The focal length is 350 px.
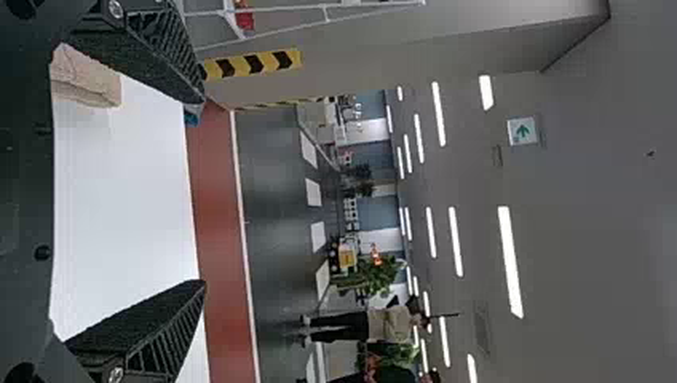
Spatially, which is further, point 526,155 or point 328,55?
point 526,155

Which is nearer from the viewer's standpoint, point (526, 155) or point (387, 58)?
point (387, 58)

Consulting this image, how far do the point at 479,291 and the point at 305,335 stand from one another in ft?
9.199

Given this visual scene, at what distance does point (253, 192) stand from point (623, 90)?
10.260ft

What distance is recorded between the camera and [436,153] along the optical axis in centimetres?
722.6

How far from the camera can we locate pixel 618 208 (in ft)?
7.268

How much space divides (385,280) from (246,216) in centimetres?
656.9

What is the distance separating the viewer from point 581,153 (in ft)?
8.244

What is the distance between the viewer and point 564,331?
10.066 ft

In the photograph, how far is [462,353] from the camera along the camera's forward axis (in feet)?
22.542

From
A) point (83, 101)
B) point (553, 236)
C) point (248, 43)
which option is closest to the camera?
point (83, 101)

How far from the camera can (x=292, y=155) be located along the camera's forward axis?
5.941 m

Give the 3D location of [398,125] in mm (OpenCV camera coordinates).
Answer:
(1568, -1862, 9962)

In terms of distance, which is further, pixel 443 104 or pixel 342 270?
pixel 342 270

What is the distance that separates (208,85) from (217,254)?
4.106ft

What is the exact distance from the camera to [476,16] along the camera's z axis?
213.7 centimetres

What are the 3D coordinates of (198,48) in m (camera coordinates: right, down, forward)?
(-0.937, -0.916, 2.229)

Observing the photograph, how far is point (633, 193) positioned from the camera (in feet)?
6.829

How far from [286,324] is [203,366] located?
400.0 cm

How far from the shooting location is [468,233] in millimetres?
5680

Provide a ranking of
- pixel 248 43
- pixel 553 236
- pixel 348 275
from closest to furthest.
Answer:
pixel 248 43
pixel 553 236
pixel 348 275

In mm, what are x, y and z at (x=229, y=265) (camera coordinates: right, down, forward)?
(-930, 615, 2808)

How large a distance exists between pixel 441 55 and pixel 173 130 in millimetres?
2222
